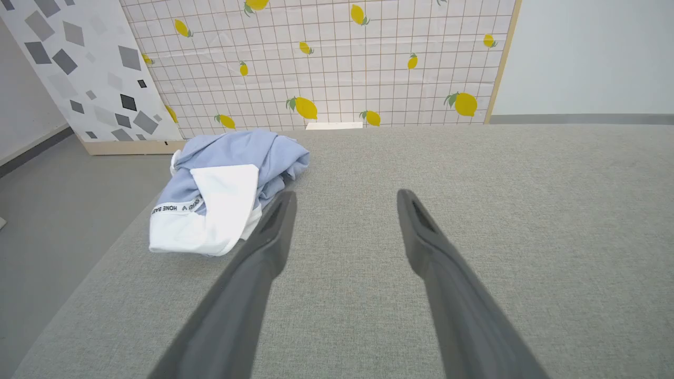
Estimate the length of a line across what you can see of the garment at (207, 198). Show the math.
True size ~ 16.7 cm
Edge pixels: (163, 251), (265, 131)
Size in the image = sqrt((265 - 163)**2 + (251 - 131)**2) = 157 px
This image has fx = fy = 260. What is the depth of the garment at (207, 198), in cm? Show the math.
Depth = focal length * true size / size in the image = 260 * 16.7 / 157 = 27.7 cm
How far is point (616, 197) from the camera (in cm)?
28.3
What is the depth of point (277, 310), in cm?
22.0
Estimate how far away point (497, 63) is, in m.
0.833
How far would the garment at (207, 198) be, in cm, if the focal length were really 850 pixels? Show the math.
Depth = focal length * true size / size in the image = 850 * 16.7 / 157 = 90.4 cm
